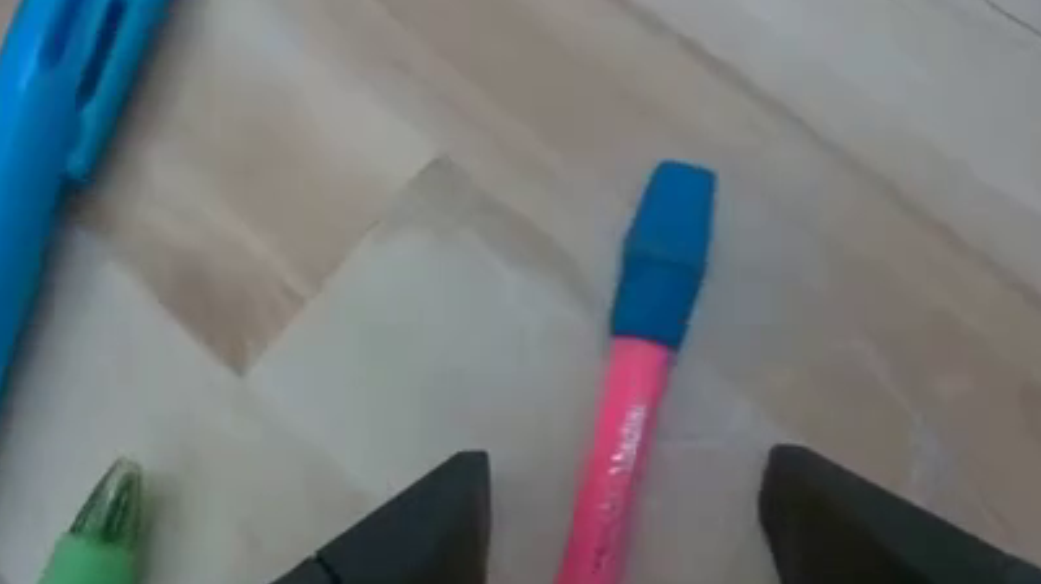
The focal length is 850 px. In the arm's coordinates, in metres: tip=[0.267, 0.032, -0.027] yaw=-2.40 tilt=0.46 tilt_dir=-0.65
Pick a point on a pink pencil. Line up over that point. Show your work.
Pink pencil: at (616, 452)
Going straight down, the gripper lands at: (640, 484)
Gap right in the picture ≈ -0.003 m
Gap up in the picture ≈ 0.004 m
Picture right, in the arm's axes = (cos(yaw), sin(yaw)) = (cos(-2.40), sin(-2.40)) = (-0.737, -0.675)
Picture up, in the arm's axes = (-sin(yaw), cos(yaw)) = (0.675, -0.737)
Move = gap right × picture right + gap up × picture up = -0.003 × (-0.737, -0.675) + 0.004 × (0.675, -0.737) = (0.005, -0.001) m
New position = tip + move = (0.267, 0.032) + (0.005, -0.001) = (0.272, 0.031) m
Distance to move = √(0.005² + (-0.001)²) = 0.005 m
Lined up to begin with (within 0.02 m)? 0.005 < 0.02, so yes
